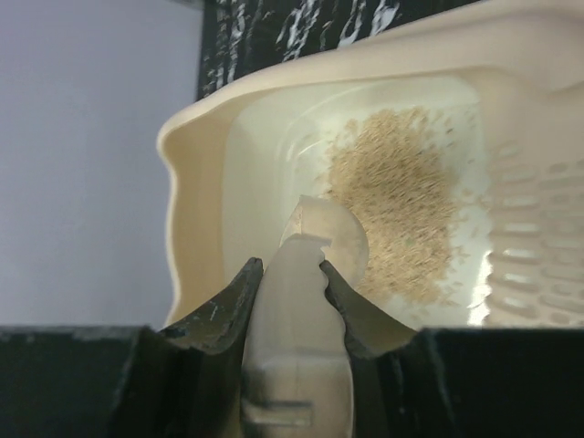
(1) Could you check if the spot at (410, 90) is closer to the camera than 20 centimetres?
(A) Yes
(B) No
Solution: (B) No
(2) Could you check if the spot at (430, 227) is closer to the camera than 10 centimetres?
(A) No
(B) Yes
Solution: (A) No
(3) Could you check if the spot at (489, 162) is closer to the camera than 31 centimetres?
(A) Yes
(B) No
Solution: (A) Yes
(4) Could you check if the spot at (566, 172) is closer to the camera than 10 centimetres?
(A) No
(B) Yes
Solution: (A) No
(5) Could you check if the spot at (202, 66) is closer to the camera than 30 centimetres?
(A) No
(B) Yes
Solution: (A) No
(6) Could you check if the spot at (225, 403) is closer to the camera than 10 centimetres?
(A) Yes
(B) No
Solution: (A) Yes
